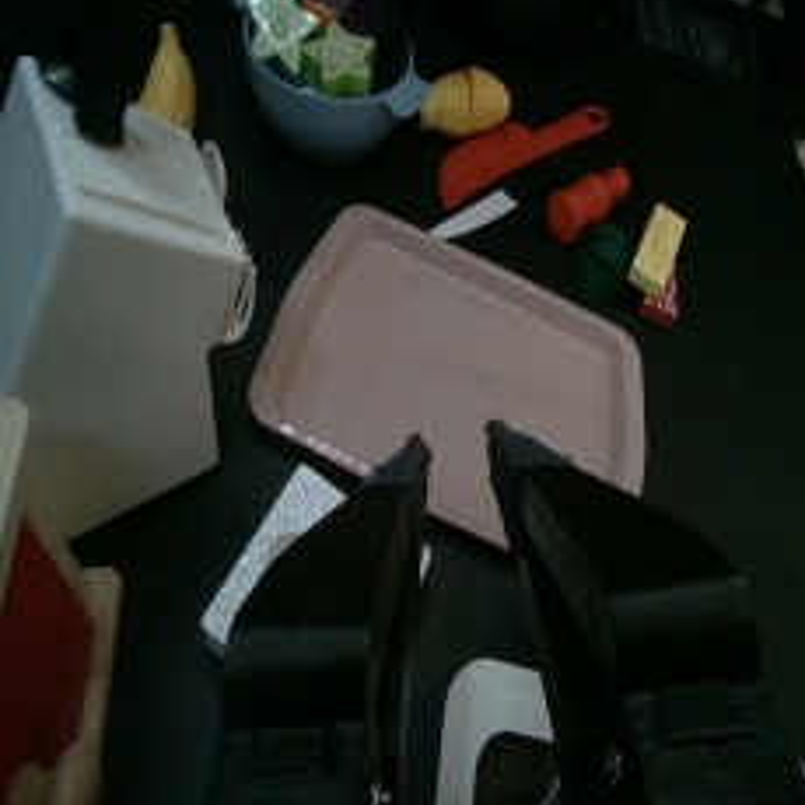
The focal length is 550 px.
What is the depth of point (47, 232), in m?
0.174
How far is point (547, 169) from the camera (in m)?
0.468
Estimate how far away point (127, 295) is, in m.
0.196
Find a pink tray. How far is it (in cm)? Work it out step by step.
Position in the image: (390, 330)
Opposite edges: (284, 299), (641, 478)
Size in pixels = sqrt((641 - 284)**2 + (478 - 299)**2) = 399 px
Actual size ~ 23.1 cm
Depth = focal length * actual size / size in pixels = 550 * 23.1 / 399 = 31.8 cm
